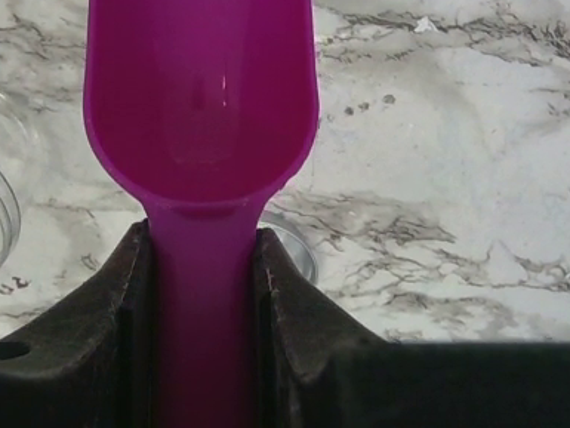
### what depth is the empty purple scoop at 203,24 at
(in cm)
15.4cm

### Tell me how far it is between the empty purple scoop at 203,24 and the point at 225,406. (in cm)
9.7cm

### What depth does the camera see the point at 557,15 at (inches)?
10.0in

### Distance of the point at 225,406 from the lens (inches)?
5.1in

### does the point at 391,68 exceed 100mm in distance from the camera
yes

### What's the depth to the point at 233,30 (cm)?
15.4cm

